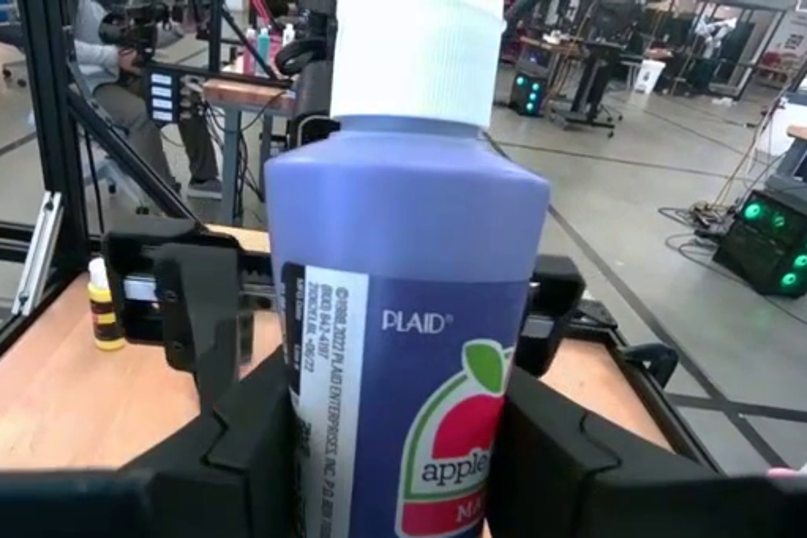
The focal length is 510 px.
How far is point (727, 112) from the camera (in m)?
5.566
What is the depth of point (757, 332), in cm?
253.5
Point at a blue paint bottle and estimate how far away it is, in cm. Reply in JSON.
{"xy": [408, 212], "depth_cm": 7.0}
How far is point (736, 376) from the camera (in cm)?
217.0
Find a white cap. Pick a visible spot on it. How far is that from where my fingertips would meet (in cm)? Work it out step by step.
Where the fingertips would meet: at (387, 367), depth ~ 10.9 cm
White cap: at (419, 46), depth ~ 7.4 cm
Forward = object depth - fingertip depth = 7.4 - 10.9 = -3.5 cm
Right of the fingertips ~ 0.1 cm
Down from the fingertips ~ -5.3 cm
Straight-line distance = sqrt(forward**2 + right**2 + down**2) = sqrt((-3.5)**2 + 0.1**2 + (-5.3)**2) = 6.4 cm
